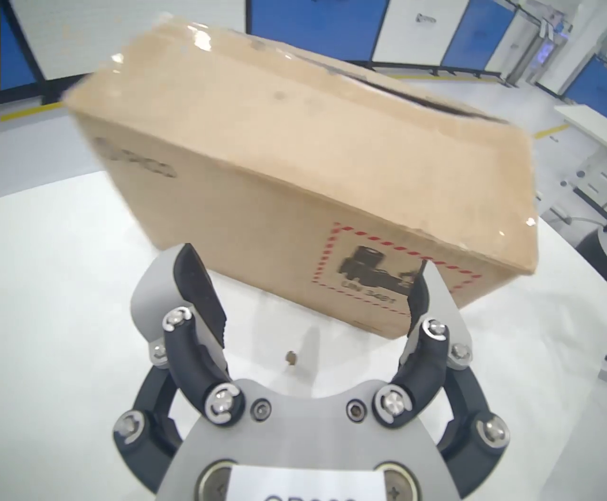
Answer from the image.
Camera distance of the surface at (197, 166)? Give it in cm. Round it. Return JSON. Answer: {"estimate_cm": 13}
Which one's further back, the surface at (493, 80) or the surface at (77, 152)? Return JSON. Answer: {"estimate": "surface at (493, 80)"}
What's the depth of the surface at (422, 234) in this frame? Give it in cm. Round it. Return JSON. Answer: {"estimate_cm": 12}
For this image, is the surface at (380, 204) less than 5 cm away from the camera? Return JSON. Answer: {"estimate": false}
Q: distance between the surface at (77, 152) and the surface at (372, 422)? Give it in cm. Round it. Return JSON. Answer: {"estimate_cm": 180}
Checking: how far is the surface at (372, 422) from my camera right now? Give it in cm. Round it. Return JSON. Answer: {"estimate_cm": 5}
